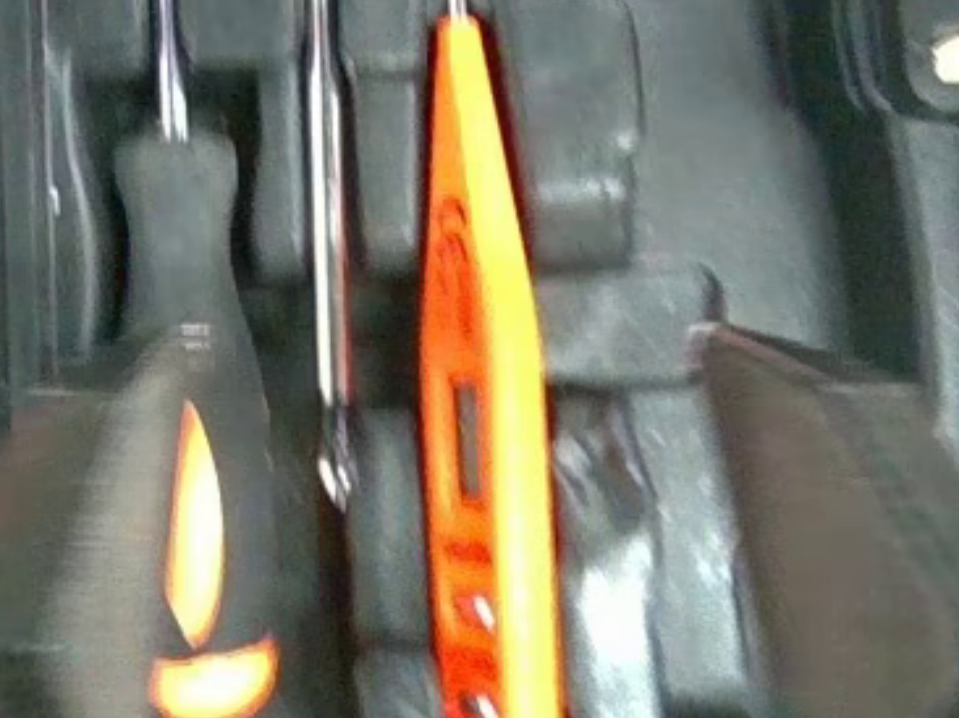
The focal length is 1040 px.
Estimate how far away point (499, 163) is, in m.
0.144
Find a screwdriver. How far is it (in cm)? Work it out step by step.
Location: (176, 174)
Endpoints: (125, 208), (235, 199)
Size in pixels = sqrt((235 - 125)^2 + (208 - 199)^2) = 110 px
Actual size ≈ 1.6 cm
Distance = focal length * actual size / size in pixels = 1040 * 1.6 / 110 = 15.1 cm
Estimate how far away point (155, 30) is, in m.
0.150
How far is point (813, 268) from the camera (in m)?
0.160
